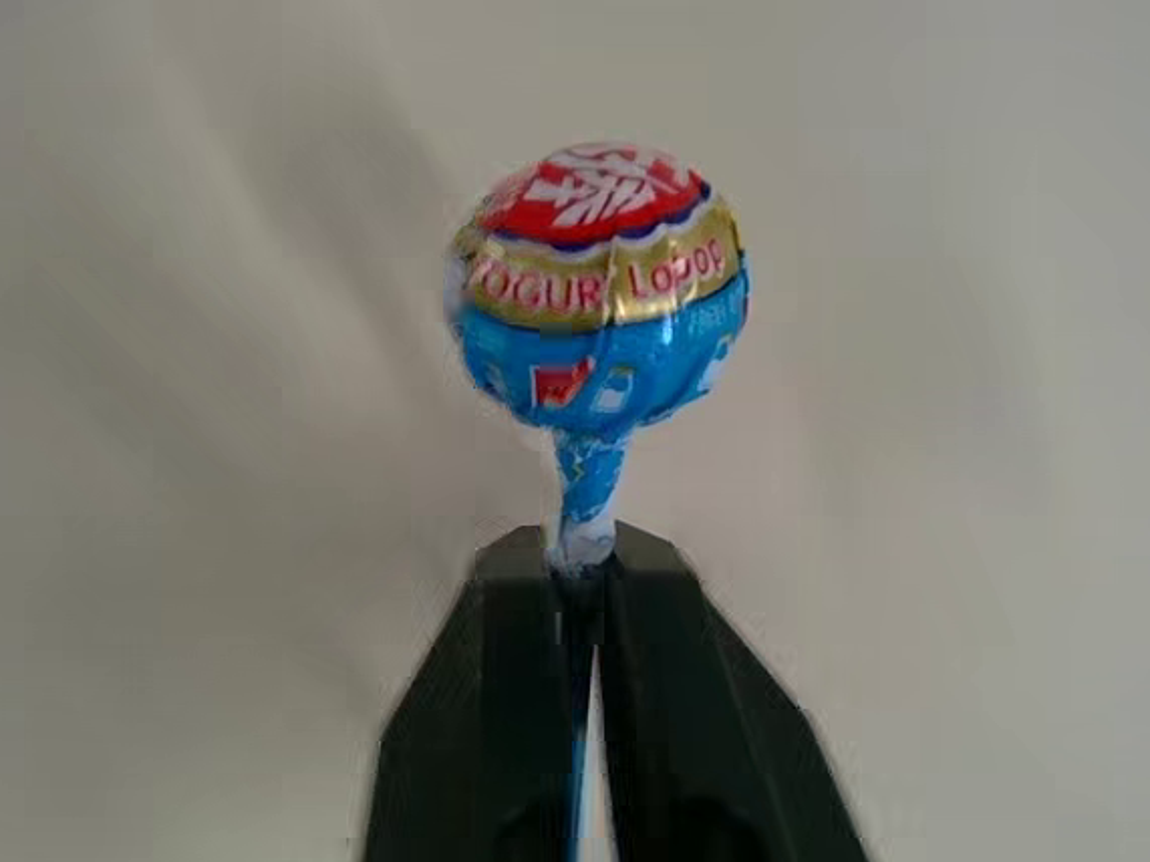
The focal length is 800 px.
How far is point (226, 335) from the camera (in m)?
0.111
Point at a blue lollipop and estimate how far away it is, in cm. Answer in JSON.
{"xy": [595, 276], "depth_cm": 7.2}
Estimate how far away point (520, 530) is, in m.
0.091
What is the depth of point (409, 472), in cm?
11.0
